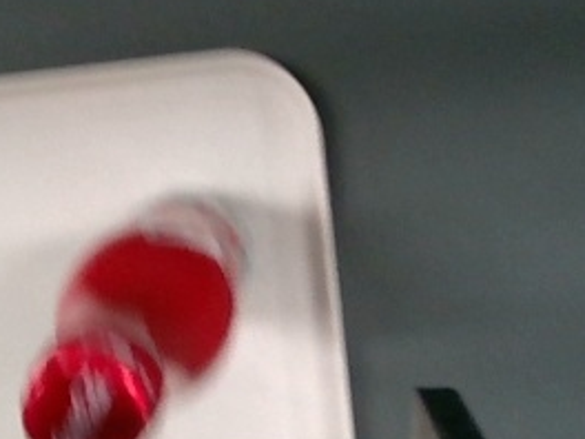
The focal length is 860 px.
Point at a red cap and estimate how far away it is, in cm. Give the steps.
Location: (96, 391)
Edge pixels: (34, 370), (145, 426)
Size in the image = sqrt((145 - 34)**2 + (426 - 370)**2) = 124 px
Physical size ~ 2.6 cm
Distance from the camera = focal length * physical size / size in the image = 860 * 2.6 / 124 = 18.0 cm
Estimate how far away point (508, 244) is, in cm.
34.3
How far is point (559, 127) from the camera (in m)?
0.341
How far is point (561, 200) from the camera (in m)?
0.341
